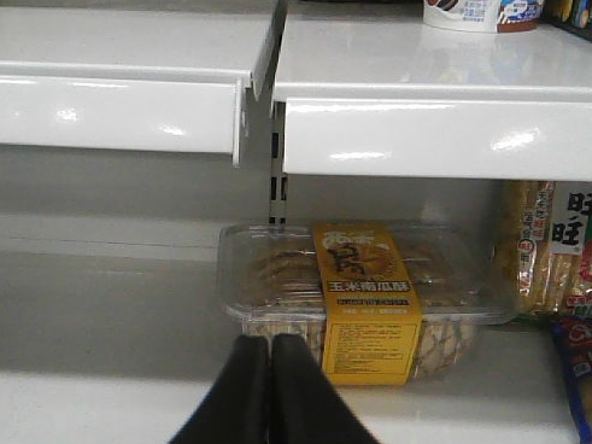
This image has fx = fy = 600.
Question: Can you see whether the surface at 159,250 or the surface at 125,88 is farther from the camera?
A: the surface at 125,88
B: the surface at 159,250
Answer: B

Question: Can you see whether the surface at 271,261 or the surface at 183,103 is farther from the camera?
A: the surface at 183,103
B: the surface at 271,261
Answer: B

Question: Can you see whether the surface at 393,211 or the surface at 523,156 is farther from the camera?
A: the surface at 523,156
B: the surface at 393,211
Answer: B

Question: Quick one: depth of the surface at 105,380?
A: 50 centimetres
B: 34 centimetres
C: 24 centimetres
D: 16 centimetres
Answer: A

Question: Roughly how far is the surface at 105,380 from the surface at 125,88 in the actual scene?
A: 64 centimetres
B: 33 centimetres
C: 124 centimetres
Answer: B

